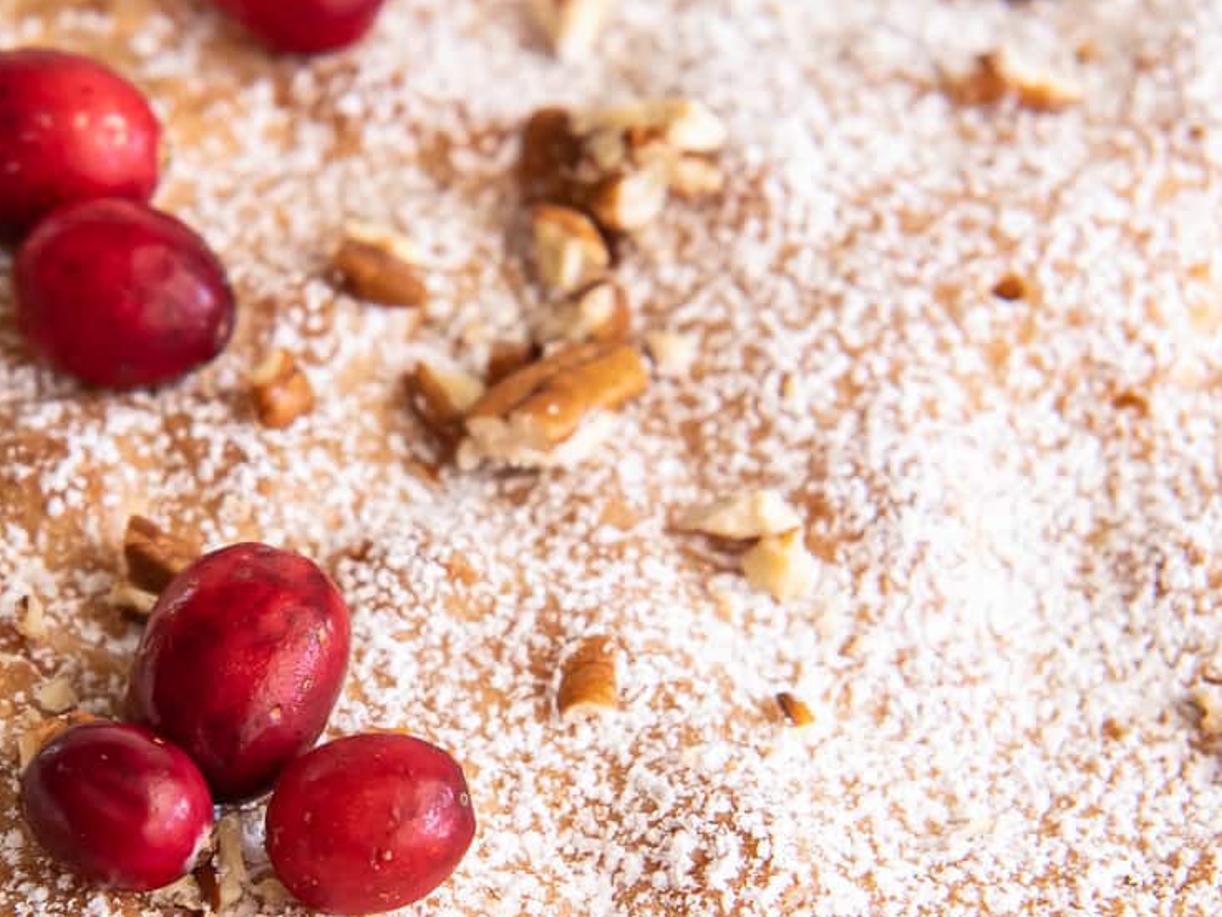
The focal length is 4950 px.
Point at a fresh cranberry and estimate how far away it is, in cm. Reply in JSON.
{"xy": [242, 664], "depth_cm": 37.8}
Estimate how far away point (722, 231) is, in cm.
42.3
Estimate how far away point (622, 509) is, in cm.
40.6
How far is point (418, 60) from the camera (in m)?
0.435
